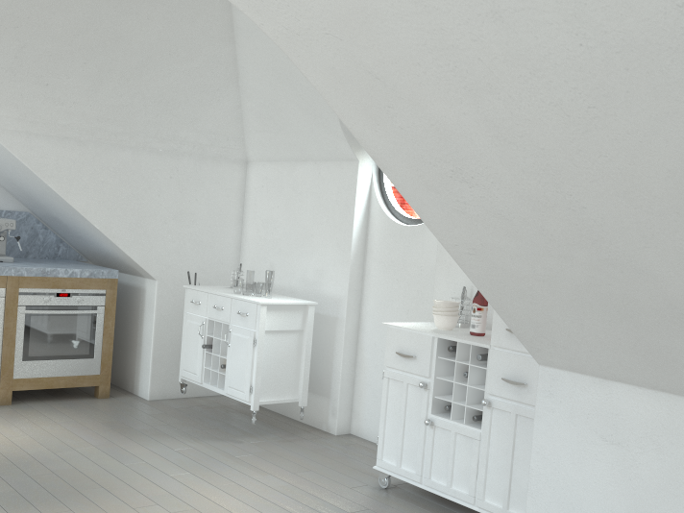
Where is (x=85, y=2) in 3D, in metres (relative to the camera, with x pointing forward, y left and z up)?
(4.96, 1.48, 1.47)

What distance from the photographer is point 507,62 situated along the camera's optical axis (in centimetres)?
214

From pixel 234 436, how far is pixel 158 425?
0.55m

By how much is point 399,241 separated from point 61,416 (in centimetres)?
254

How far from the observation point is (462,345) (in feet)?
14.2

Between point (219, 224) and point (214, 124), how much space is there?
0.83 meters

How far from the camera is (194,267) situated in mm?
6574

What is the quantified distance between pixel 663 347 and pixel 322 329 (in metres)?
3.32

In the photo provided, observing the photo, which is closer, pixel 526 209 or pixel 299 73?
pixel 526 209

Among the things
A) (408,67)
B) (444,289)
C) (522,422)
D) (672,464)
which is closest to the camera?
(408,67)

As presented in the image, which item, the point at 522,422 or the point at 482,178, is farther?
the point at 522,422

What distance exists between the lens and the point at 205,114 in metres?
6.15

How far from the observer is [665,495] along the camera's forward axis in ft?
10.3

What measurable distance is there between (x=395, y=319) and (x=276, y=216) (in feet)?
4.65

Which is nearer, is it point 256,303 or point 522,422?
point 522,422

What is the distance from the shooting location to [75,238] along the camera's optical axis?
6764 millimetres

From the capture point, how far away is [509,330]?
3.98 m

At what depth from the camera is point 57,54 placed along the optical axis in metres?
5.31

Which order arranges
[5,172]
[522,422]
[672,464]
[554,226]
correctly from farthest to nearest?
[5,172], [522,422], [672,464], [554,226]

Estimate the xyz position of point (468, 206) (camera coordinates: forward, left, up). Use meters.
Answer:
(2.84, -0.42, 0.17)

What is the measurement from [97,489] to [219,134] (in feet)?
9.73

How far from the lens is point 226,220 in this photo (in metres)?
6.72

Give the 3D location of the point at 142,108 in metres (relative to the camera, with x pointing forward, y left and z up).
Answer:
(5.93, 1.38, 1.03)
